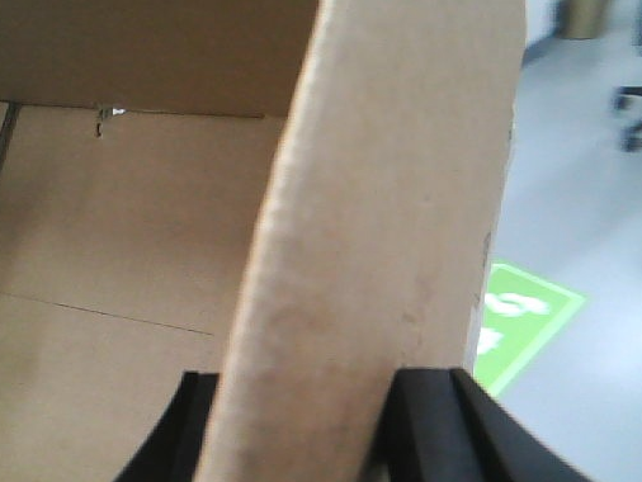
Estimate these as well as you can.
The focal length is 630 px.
For the log: distance between the spot at (371, 244) and the box near (379, 275) (millimetres)? Just the number.
7

depth from camera for the box near (379, 275)
In millimetres, please. Just the number.
101

Estimate how far the spot at (127, 268) lies from the spot at (458, 278) in the physical scene. In millimetres, please. Just the number.
236

Quick one: depth of the spot at (222, 303) (millimetres)? Just the number.
347

Give the 3D distance separating the spot at (222, 303) and the spot at (209, 149). In millimetres, please. Just the number.
91

between the spot at (127, 268) and the spot at (371, 244) which is further from camera
spot at (127, 268)

Which is the far one, the spot at (38, 180) or the spot at (458, 278)?
spot at (38, 180)

